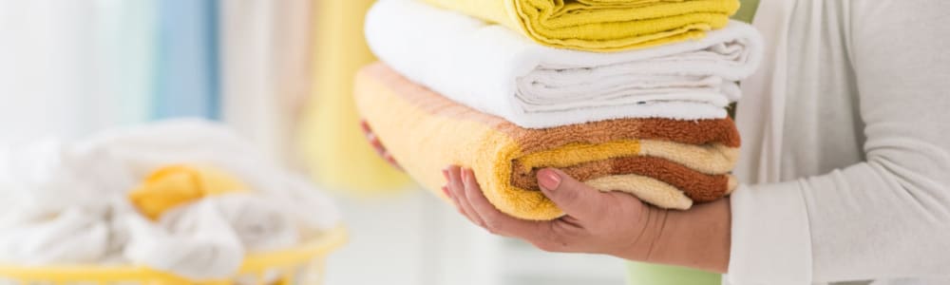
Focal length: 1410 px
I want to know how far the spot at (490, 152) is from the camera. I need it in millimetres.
It's roughly 1076 millimetres from the lens.
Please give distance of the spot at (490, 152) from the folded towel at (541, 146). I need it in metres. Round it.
Roughly 0.04 metres in a straight line.
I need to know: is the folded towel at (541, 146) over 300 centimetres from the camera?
No.
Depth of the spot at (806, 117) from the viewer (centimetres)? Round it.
The spot at (806, 117) sits about 120 centimetres away.
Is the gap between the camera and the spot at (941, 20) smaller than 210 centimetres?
Yes.
